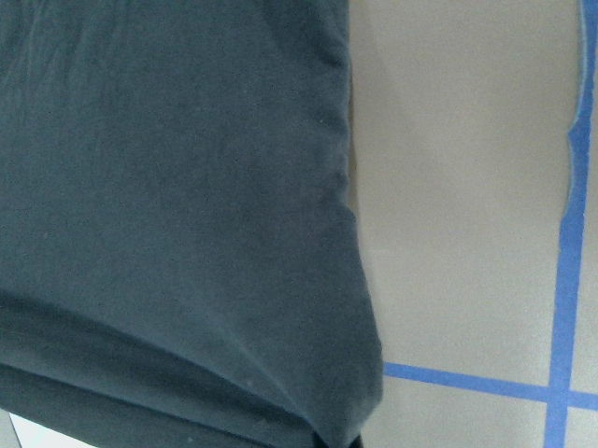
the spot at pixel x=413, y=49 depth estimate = 211 mm
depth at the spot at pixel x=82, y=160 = 277 mm
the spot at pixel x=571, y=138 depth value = 195 mm
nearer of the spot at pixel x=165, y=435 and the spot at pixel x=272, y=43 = the spot at pixel x=272, y=43
